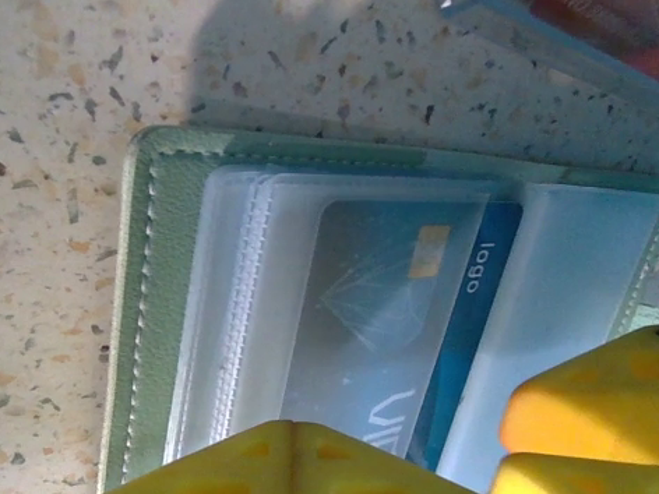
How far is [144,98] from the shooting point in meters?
0.077

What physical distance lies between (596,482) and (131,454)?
3.06 inches

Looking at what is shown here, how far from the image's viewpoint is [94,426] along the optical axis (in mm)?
92

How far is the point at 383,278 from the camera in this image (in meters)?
0.099

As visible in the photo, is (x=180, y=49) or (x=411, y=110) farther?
(x=411, y=110)

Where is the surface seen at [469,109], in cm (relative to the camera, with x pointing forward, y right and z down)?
(11.3, 2.8, -2.8)

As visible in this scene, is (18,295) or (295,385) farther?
(295,385)

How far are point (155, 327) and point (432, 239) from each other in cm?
5.3

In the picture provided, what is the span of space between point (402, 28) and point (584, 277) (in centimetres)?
8.2

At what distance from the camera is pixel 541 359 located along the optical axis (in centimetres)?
14.5

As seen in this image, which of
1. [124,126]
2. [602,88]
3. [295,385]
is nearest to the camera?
[124,126]

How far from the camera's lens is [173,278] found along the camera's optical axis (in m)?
0.083

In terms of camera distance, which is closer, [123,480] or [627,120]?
[123,480]

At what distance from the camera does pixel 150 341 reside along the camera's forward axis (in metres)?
0.087

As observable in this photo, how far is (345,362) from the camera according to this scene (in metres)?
0.102

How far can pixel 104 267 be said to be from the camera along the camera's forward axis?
3.25 inches

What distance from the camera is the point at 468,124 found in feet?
0.377

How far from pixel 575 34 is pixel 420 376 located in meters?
0.074

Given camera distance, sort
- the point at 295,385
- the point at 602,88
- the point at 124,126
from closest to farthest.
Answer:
1. the point at 124,126
2. the point at 295,385
3. the point at 602,88

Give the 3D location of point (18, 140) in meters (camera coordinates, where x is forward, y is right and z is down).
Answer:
(0.070, -0.042, -0.014)

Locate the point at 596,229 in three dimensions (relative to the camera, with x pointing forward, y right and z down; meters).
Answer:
(0.136, 0.064, -0.004)
